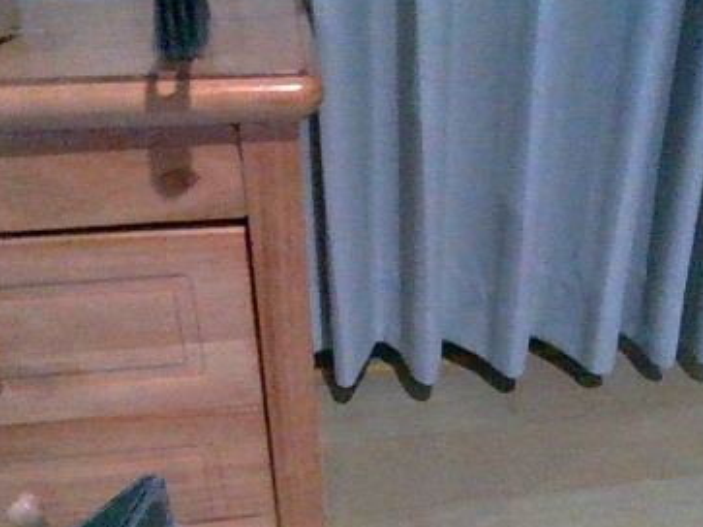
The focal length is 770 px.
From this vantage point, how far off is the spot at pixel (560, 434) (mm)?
994 mm
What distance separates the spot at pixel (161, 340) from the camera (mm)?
560 mm
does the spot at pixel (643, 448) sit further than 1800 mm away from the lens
No
